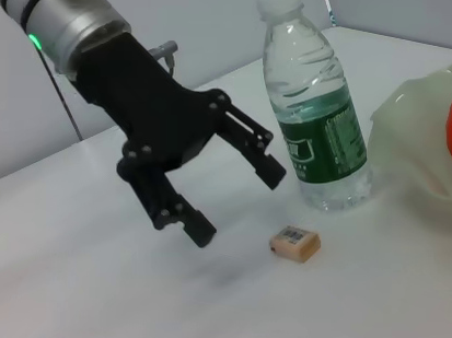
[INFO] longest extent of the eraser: 0.04 meters
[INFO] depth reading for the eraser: 0.47 meters
